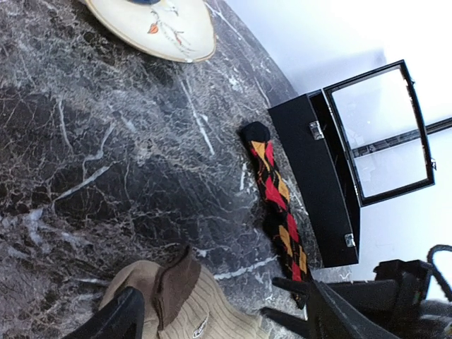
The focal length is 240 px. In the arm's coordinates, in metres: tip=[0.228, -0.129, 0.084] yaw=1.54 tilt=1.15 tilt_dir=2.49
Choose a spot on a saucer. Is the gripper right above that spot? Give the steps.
Saucer: pixel (152, 28)
Going straight down, the gripper lands at: (128, 285)
Error right in the image ~ -0.023 m (measured parallel to the ground, though from here the point appears right of the landing spot)
Error up in the image ~ 0.225 m
Image right, in the arm's axes = (cos(yaw), sin(yaw)) = (cos(1.54), sin(1.54)) = (0.031, 1.000)
Image up, in the arm's axes = (-sin(yaw), cos(yaw)) = (-1.000, 0.031)
Move = error right * image right + error up * image up = -0.023 * (0.031, 1.000) + 0.225 * (-1.000, 0.031) = (-0.226, -0.016) m
Goal = tip + move = (0.228, -0.129) + (-0.226, -0.016) = (0.002, -0.145) m
Distance to move = sqrt((-0.226)**2 + (-0.016)**2) = 0.227 m
Lined up (within 0.02 m)? 0.227 >= 0.02, so no
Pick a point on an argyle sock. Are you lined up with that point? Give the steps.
Argyle sock: pixel (279, 212)
Going straight down, the gripper lands at: (128, 285)
Error right in the image ~ 0.187 m
Error up in the image ~ 0.083 m
Image right, in the arm's axes = (cos(yaw), sin(yaw)) = (cos(1.54), sin(1.54)) = (0.031, 1.000)
Image up, in the arm's axes = (-sin(yaw), cos(yaw)) = (-1.000, 0.031)
Move = error right * image right + error up * image up = 0.187 * (0.031, 1.000) + 0.083 * (-1.000, 0.031) = (-0.077, 0.190) m
Goal = tip + move = (0.228, -0.129) + (-0.077, 0.190) = (0.151, 0.061) m
Distance to move = sqrt((-0.077)**2 + 0.190**2) = 0.205 m
Lined up (within 0.02 m)? 0.205 >= 0.02, so no
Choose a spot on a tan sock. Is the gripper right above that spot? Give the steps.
Tan sock: pixel (205, 311)
Going straight down, the gripper lands at: (128, 285)
Error right in the image ~ 0.061 m
Error up in the image ~ -0.020 m
Image right, in the arm's axes = (cos(yaw), sin(yaw)) = (cos(1.54), sin(1.54)) = (0.031, 1.000)
Image up, in the arm's axes = (-sin(yaw), cos(yaw)) = (-1.000, 0.031)
Move = error right * image right + error up * image up = 0.061 * (0.031, 1.000) + (-0.020) * (-1.000, 0.031) = (0.022, 0.060) m
Goal = tip + move = (0.228, -0.129) + (0.022, 0.060) = (0.250, -0.069) m
Distance to move = sqrt(0.022**2 + 0.060**2) = 0.064 m
Lined up (within 0.02 m)? 0.064 >= 0.02, so no
